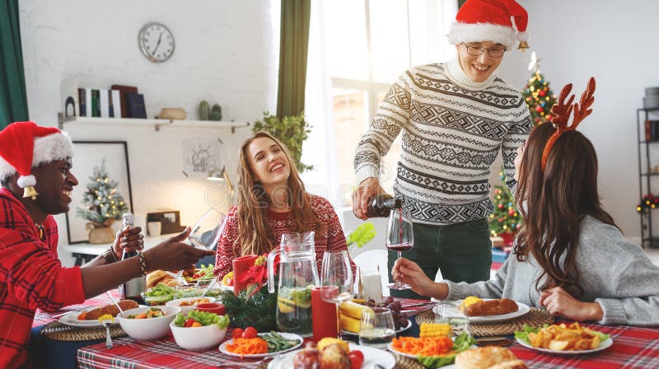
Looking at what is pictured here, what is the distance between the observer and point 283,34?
16.6 ft

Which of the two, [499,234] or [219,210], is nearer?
[219,210]

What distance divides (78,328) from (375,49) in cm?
521

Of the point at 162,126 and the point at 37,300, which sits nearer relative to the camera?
the point at 37,300

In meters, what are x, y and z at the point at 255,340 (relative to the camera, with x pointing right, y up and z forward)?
(-0.17, -0.35, 1.30)

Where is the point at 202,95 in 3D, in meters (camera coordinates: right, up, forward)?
(-1.02, 0.71, 4.62)

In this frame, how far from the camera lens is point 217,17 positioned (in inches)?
189

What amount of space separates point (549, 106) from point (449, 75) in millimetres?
4874

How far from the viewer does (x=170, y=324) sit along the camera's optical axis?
1.41 metres

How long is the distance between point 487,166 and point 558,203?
82 centimetres

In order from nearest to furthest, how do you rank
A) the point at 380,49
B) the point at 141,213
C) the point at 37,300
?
the point at 37,300, the point at 141,213, the point at 380,49

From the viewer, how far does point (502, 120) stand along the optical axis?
2.28 metres

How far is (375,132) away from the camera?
7.48ft

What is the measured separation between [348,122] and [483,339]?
479 cm

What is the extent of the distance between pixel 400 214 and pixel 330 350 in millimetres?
626

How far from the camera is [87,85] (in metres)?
3.89

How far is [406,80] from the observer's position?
2.31 metres

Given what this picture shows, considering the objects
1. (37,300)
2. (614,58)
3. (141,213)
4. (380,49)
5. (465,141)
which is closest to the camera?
(37,300)

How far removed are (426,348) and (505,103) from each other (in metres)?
1.41

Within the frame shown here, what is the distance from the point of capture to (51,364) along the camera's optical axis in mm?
1539

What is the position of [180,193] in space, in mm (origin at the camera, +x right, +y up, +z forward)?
(-1153, -67, 4473)

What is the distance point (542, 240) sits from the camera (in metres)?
1.54

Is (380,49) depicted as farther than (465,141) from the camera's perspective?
Yes
